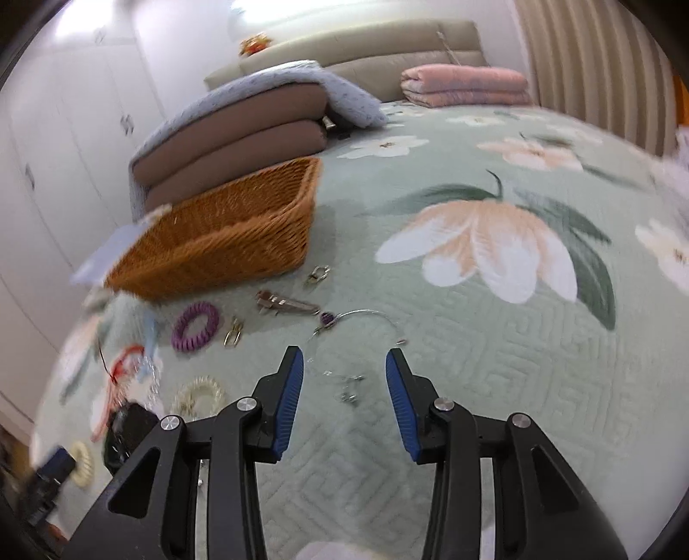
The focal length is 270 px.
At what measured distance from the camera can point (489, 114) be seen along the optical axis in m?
0.691

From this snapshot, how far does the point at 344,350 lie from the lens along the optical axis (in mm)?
165

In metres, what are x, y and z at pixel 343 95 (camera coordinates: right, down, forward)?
(0.000, -0.514, 0.576)

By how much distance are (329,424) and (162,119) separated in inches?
94.26

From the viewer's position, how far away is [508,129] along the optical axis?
500 millimetres

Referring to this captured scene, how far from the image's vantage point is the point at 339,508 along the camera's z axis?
9.5 centimetres

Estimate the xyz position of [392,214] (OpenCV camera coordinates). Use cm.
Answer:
(5.3, -7.7, 27.3)

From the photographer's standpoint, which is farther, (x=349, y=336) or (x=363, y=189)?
(x=363, y=189)

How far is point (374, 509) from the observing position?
9.1cm

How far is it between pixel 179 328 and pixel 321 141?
590 mm

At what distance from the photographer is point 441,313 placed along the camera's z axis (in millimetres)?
166

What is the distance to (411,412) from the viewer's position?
0.077 metres

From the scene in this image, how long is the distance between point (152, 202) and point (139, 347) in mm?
660

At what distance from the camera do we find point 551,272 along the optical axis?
159 millimetres

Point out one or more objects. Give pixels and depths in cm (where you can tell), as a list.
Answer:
- folded pink blanket (465,84): 84.5 cm
- metal clip (287,304): 20.8 cm
- thin silver chain (349,397)
- basket (224,233)

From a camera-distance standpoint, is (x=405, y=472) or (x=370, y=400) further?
(x=370, y=400)

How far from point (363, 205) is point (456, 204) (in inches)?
4.33

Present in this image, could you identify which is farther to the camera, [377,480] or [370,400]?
[370,400]
